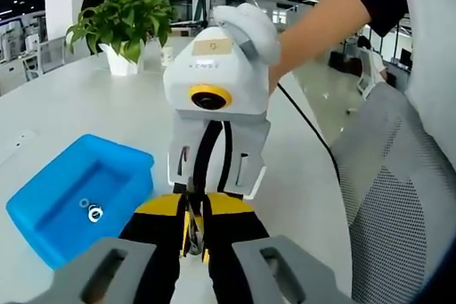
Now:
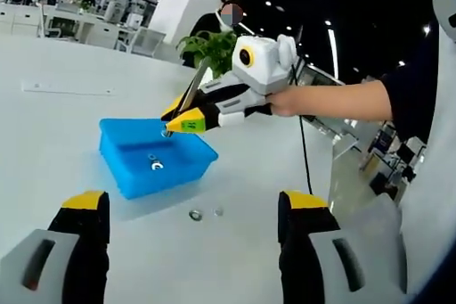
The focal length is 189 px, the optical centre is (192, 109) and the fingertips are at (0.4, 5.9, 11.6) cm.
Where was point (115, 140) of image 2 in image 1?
[32, 217]
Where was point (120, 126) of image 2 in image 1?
[32, 191]
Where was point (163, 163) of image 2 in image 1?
[99, 204]
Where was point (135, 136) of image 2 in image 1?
[54, 191]
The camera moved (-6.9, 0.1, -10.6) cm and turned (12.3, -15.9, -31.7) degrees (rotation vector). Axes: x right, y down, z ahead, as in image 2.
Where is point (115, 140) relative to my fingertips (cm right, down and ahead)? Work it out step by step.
Match in image 1: (32, 217)
Lens distortion: too large to triangulate
Depth by eye ≈ 29.1 cm
Right of the camera ≈ -12.8 cm
Down from the camera ≈ 5.0 cm
From the fingertips = (right, down, depth) − fingertips = (-12.8, 5.0, 29.1) − (0.4, 5.9, 11.6) = (-13.2, -0.9, 17.5) cm
Between the fingers? no
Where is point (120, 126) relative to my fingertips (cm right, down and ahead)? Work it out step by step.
Match in image 1: (32, 191)
Lens distortion: too large to triangulate
Depth by eye ≈ 28.8 cm
Right of the camera ≈ -11.6 cm
Down from the camera ≈ 2.6 cm
From the fingertips = (right, down, depth) − fingertips = (-11.6, 2.6, 28.8) − (0.4, 5.9, 11.6) = (-12.0, -3.3, 17.2) cm
Between the fingers? no
